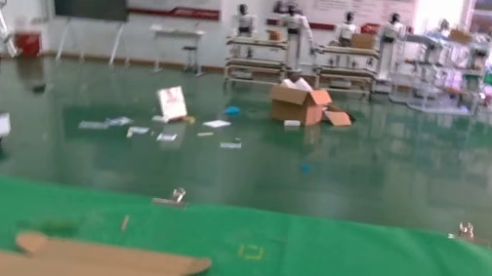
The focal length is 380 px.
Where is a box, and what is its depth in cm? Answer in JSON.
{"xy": [293, 104], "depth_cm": 435.9}
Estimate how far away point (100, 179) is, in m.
2.714
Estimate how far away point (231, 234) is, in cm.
68.3
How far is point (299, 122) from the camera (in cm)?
431.3
